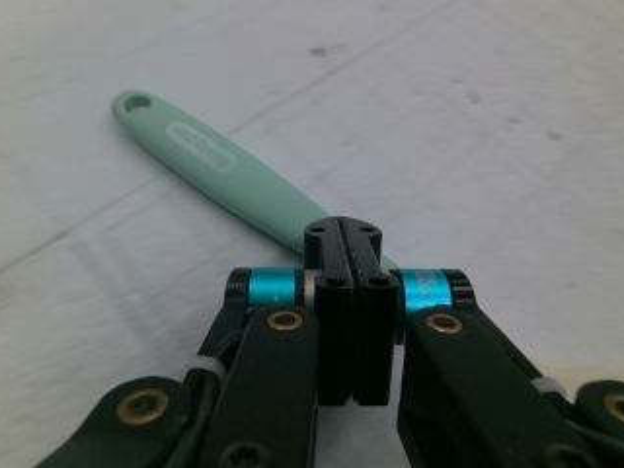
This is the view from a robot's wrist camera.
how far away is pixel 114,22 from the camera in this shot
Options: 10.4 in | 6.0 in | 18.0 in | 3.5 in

6.0 in

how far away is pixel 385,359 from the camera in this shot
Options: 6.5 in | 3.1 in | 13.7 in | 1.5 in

3.1 in

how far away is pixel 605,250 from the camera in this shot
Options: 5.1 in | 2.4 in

5.1 in

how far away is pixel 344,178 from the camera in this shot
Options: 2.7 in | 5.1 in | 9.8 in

5.1 in

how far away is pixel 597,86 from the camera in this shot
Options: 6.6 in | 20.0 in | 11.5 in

6.6 in

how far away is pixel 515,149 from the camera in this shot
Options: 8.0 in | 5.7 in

5.7 in

